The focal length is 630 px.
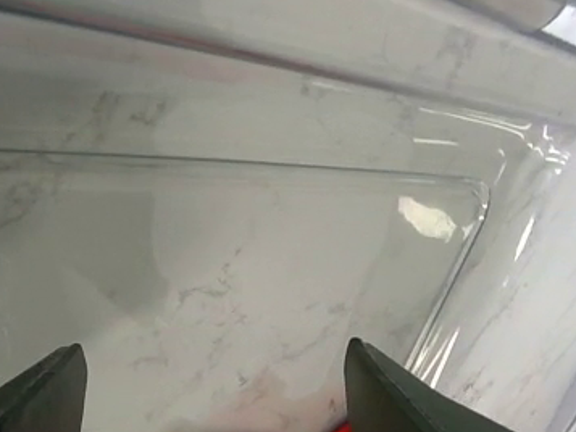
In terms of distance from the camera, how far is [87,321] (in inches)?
7.54

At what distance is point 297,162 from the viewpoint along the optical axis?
0.228 m

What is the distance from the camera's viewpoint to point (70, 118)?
15.8cm

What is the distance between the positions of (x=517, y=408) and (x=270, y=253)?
49.4 cm

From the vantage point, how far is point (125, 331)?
8.07 inches

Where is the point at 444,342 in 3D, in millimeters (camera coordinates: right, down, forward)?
(100, 82, 412)

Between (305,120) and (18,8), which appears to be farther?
(305,120)

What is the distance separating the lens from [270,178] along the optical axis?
222 mm

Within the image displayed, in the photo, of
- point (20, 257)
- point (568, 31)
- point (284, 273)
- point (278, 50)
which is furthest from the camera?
point (568, 31)

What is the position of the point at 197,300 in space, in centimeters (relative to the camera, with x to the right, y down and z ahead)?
(-3.3, 3.0, 22.4)

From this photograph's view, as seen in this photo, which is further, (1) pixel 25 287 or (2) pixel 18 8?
(1) pixel 25 287

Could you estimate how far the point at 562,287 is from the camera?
21.02 inches

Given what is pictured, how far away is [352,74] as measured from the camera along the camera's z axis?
0.227 meters

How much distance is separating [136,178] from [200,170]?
0.077 ft

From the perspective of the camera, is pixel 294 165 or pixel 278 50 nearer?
pixel 278 50

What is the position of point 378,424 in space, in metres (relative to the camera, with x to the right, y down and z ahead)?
(0.016, 0.038, 0.115)

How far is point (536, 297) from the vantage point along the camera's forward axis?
19.62 inches

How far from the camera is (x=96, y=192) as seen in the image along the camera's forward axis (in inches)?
6.82

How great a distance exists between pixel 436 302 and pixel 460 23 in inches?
6.66

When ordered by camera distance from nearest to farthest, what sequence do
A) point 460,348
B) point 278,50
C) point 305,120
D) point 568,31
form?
1. point 278,50
2. point 305,120
3. point 568,31
4. point 460,348

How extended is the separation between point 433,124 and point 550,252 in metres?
0.237

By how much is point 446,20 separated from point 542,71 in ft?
0.322

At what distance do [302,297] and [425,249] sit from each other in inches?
3.44
